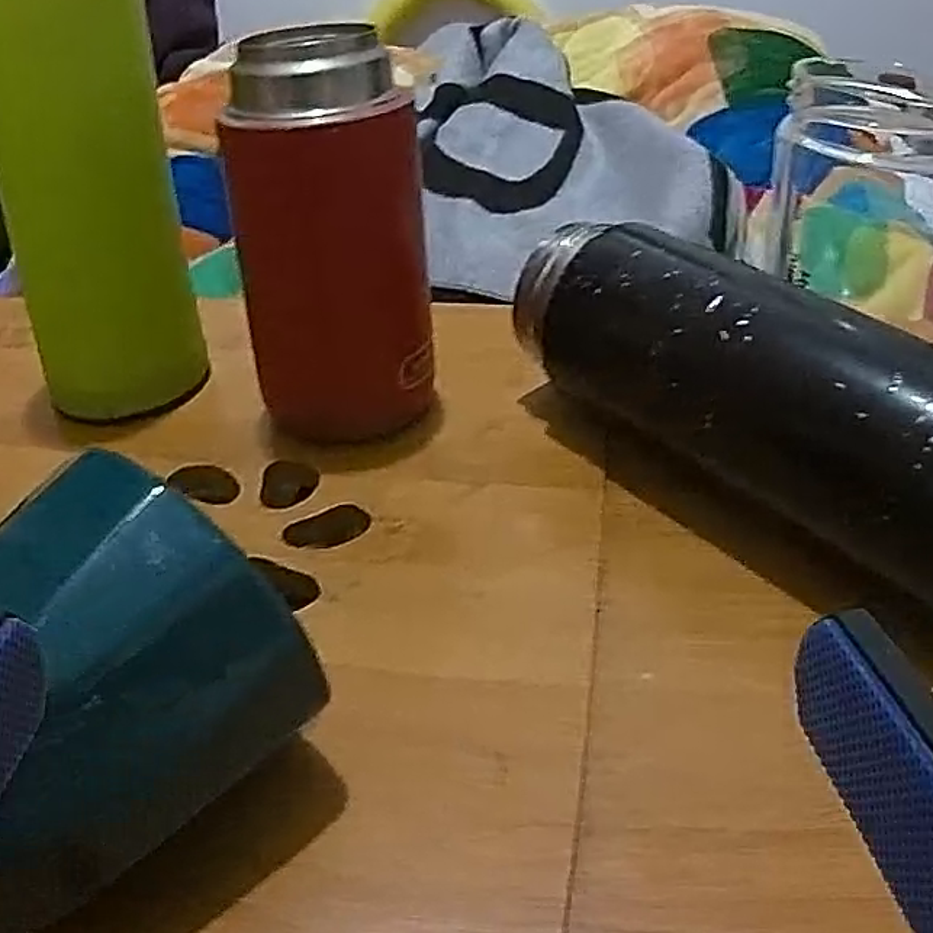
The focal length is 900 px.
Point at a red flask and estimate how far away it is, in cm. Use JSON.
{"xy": [315, 129], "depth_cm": 24.5}
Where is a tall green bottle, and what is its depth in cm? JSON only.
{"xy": [57, 25], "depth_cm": 25.4}
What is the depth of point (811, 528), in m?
0.217
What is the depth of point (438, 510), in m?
0.265
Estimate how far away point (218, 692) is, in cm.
14.7
